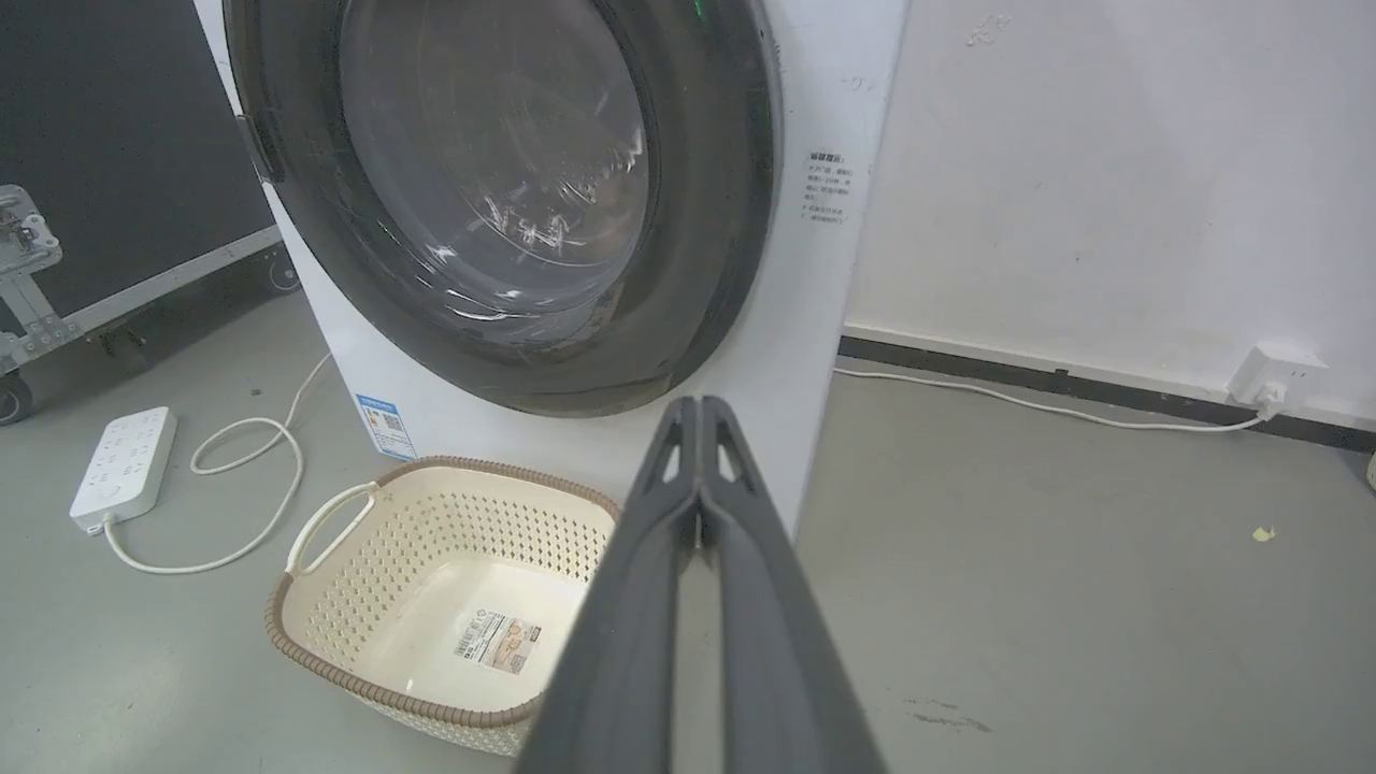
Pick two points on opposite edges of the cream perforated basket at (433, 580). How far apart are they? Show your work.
Actual size ≈ 25.4 cm
Edges: (379, 710), (484, 461)
Apparent size = √((484 − 379)² + (710 − 461)²) = 270 px
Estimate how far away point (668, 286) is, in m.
0.39
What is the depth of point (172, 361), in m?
1.03
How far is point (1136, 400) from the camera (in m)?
0.88
